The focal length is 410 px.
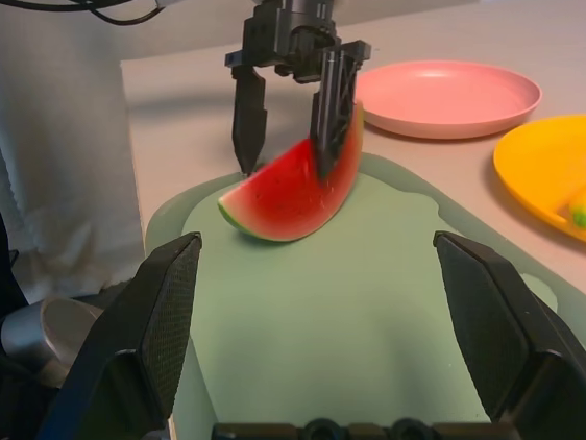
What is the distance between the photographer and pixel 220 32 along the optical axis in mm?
896

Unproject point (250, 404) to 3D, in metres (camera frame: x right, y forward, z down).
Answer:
(-0.019, 0.179, 0.081)

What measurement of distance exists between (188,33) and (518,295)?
36.74 inches

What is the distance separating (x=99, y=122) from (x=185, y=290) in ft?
3.10

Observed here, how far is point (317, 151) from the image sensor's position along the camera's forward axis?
272mm

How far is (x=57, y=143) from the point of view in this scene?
0.92 m

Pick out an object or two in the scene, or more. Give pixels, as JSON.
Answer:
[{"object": "pink plate", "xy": [446, 97]}]

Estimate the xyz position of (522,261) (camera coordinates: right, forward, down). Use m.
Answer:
(0.131, 0.234, 0.023)

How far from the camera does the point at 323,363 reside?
19.4cm

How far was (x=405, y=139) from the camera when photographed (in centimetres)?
37.2

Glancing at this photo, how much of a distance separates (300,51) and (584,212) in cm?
19.7

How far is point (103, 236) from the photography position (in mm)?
1075

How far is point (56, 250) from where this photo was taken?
3.420ft

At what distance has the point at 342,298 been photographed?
225 mm

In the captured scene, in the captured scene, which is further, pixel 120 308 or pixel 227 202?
pixel 227 202

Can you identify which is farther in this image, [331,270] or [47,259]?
[47,259]

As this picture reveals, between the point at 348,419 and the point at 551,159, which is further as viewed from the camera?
the point at 551,159

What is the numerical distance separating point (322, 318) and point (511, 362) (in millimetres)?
137
